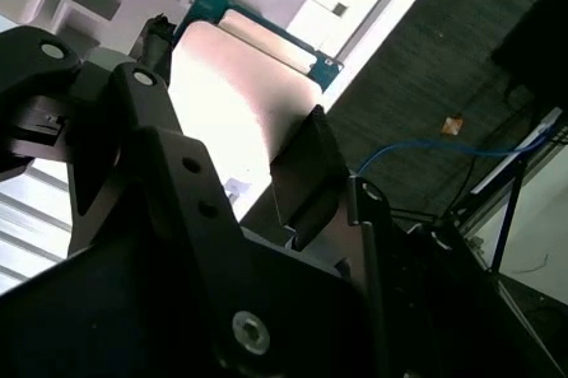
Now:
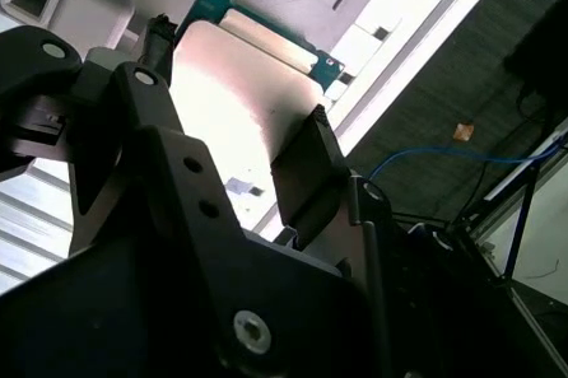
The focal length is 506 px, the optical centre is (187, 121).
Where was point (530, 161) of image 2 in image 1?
[517, 153]
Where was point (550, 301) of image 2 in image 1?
[541, 296]
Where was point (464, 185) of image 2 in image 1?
[453, 179]
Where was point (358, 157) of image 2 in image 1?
[345, 150]
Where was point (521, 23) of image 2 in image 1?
[508, 16]
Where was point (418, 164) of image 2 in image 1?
[406, 159]
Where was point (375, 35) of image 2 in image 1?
[333, 11]
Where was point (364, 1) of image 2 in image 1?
out of view
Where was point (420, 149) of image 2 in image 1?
[409, 143]
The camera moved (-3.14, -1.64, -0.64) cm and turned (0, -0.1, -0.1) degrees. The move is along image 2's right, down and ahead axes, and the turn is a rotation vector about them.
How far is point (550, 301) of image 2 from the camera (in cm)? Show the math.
In image 1: (541, 296)
Lens distortion: too large to triangulate
Estimated depth ≈ 148.4 cm
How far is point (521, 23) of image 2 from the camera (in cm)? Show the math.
In image 1: (508, 16)
Lens distortion: small
With the camera's turn undone = (508, 16) rotated by (0, 0.1, 0.1) degrees = (509, 16)
Disparity in x = 509 - 521 = -12 px
Pixels from centre = 509 - 187 = 322 px
Depth = (focal length × move right - pixels from centre × move ahead) / disparity = (506 × (-3.14) - 322 × (-0.64)) / (-12) = (-1588.84 - (-206.08)) / (-12) = -1382.76 / (-12) = 115.2 cm
